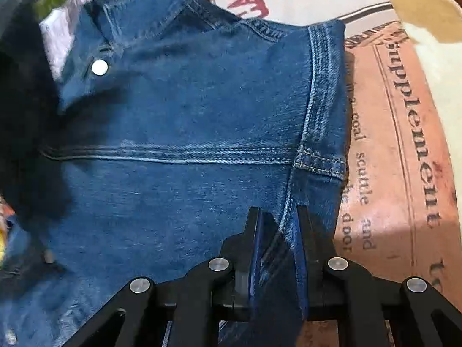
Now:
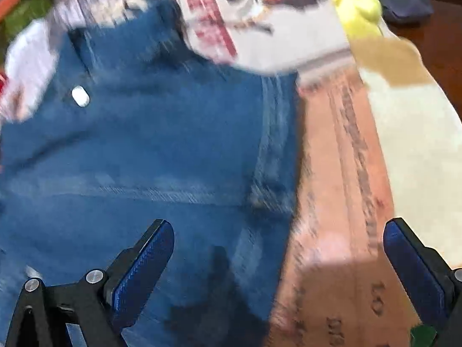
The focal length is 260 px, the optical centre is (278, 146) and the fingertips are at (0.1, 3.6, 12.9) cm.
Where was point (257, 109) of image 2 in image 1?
[300, 59]
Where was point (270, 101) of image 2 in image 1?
[318, 49]
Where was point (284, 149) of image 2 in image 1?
[334, 103]
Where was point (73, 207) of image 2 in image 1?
[96, 178]
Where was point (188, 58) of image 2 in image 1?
[216, 17]
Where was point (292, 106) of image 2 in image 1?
[341, 55]
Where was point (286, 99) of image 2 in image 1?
[335, 47]
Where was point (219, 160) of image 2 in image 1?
[259, 117]
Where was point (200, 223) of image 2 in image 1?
[238, 187]
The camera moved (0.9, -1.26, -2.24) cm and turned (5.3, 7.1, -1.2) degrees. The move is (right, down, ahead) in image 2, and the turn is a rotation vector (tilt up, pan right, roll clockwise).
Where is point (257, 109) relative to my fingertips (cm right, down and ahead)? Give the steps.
Match in image 1: (300, 59)
Lens distortion: too large to triangulate
Depth by eye: about 18.5 cm
Right of the camera = (x - centre x) * depth / focal length = (257 - 278) * 18.5 / 260 = -1.5 cm
Down from the camera = (y - centre y) * depth / focal length = (109 - 146) * 18.5 / 260 = -2.6 cm
From the fingertips = (right, down, depth) - fingertips = (-1.5, -2.6, 18.5) - (0.1, 3.6, 12.9) = (-1.6, -6.2, 5.6) cm
Between the fingers? no
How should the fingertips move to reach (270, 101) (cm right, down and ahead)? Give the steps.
Match in image 1: (318, 49)
Lens distortion: too large to triangulate
Depth by eye: about 18.5 cm
Right of the camera = (x - centre x) * depth / focal length = (270 - 278) * 18.5 / 260 = -0.6 cm
Down from the camera = (y - centre y) * depth / focal length = (101 - 146) * 18.5 / 260 = -3.2 cm
From the fingertips = (right, down, depth) - fingertips = (-0.6, -3.2, 18.5) - (0.1, 3.6, 12.9) = (-0.7, -6.8, 5.6) cm
Between the fingers? no
